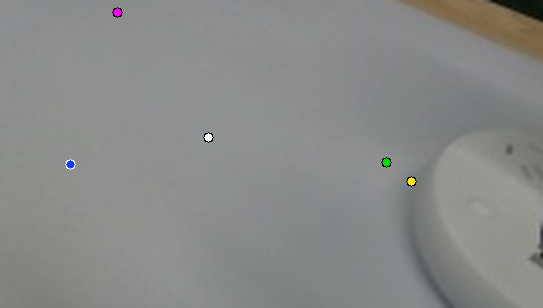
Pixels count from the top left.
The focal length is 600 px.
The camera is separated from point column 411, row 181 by 30.8 centimetres.
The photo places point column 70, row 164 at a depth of 26.8 centimetres.
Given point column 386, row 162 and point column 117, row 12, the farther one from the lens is point column 117, row 12.
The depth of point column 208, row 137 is 30.0 centimetres.
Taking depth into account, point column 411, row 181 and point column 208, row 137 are 10.1 centimetres apart.
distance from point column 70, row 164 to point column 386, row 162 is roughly 15.5 centimetres
